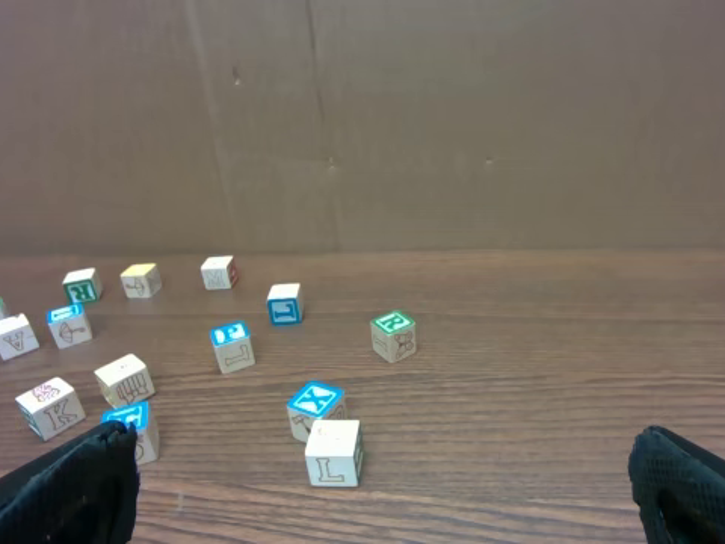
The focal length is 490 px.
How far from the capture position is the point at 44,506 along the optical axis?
0.230 ft

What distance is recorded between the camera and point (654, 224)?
563 millimetres

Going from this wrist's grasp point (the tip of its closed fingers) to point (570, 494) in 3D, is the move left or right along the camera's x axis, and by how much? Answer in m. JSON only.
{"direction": "right", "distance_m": 0.118}

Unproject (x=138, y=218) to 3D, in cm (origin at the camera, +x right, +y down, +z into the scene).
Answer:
(-31.1, -7.5, 70.5)

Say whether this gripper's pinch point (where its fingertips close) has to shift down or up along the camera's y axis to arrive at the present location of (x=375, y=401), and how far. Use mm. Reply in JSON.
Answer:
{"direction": "down", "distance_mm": 66}

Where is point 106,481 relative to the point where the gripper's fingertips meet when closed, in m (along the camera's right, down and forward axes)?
(-0.049, 0.000, -0.011)

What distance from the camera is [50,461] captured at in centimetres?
7.8

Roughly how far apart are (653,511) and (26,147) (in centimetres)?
82.4

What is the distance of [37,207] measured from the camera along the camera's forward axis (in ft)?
2.422

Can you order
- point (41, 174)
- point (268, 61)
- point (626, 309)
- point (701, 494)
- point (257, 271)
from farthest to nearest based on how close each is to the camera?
1. point (41, 174)
2. point (257, 271)
3. point (268, 61)
4. point (626, 309)
5. point (701, 494)

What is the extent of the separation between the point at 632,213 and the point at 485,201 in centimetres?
17.5

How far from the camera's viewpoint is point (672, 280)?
49.7cm

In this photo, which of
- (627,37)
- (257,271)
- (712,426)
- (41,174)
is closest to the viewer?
(712,426)

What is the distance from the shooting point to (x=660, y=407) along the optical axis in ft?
1.111

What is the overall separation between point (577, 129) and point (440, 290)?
0.241 m

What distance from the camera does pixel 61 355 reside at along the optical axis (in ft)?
1.610

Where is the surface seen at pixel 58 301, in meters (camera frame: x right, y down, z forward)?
(-0.358, 0.035, 0.603)

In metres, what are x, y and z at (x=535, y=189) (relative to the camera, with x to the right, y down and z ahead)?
(0.208, -0.099, 0.574)

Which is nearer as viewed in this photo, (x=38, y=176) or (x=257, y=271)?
(x=257, y=271)

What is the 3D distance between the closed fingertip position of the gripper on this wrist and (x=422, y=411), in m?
0.282

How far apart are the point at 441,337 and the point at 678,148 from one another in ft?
1.158

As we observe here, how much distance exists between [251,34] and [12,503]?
583mm

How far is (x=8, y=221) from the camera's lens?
76.3 centimetres

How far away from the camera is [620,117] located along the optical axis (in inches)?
20.53

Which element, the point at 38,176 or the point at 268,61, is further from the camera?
the point at 38,176

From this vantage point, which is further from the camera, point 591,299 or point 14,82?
point 14,82

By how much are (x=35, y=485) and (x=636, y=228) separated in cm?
63.1
